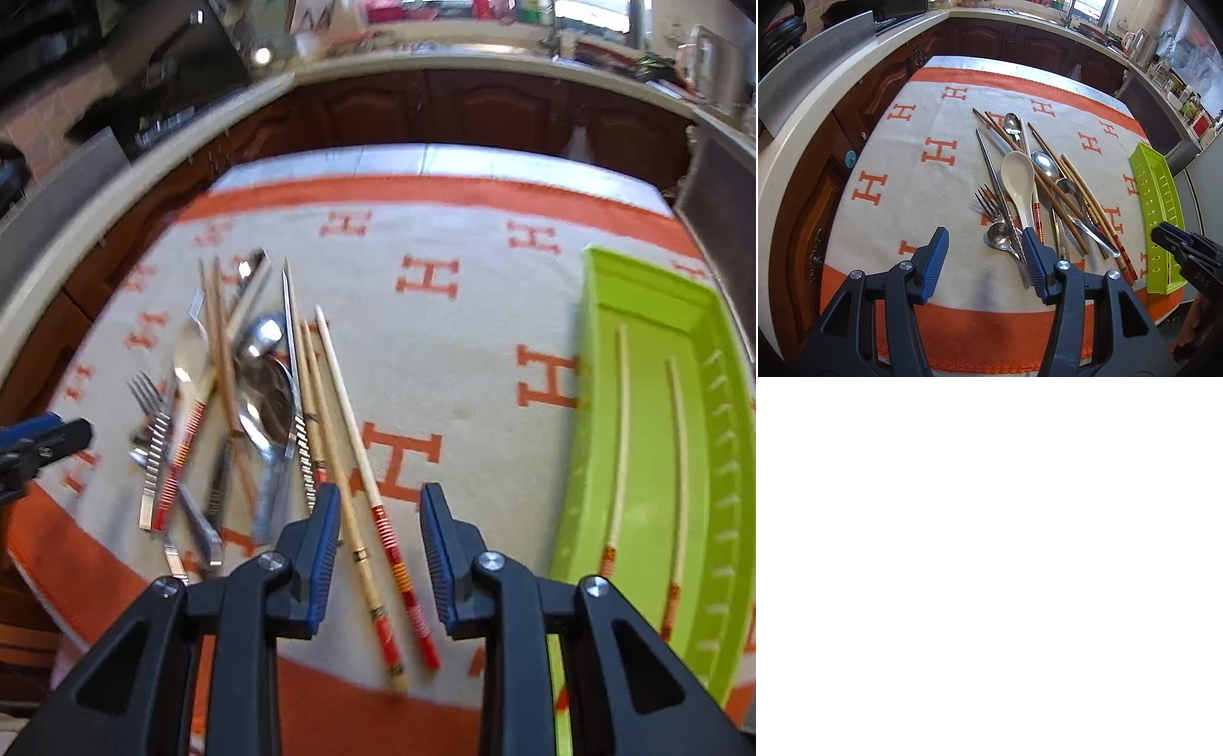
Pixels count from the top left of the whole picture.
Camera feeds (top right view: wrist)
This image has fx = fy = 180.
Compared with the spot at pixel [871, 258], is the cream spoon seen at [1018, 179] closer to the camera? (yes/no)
No
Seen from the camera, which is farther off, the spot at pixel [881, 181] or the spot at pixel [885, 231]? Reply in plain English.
Ranking the spot at pixel [881, 181] and the spot at pixel [885, 231] by depth, the farther comes out as the spot at pixel [881, 181].
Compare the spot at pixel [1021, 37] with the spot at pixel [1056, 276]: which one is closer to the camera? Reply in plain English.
Between the spot at pixel [1056, 276] and the spot at pixel [1021, 37], the nearer to the camera turns out to be the spot at pixel [1056, 276].
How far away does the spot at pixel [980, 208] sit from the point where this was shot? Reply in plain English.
In camera coordinates, the spot at pixel [980, 208] has a depth of 20.3cm.
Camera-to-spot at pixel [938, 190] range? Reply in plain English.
In camera coordinates, the spot at pixel [938, 190] has a depth of 20.7cm.
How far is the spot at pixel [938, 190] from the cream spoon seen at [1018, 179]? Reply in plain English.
The estimated distance from the cream spoon seen at [1018, 179] to the spot at pixel [938, 190] is 9.7cm.
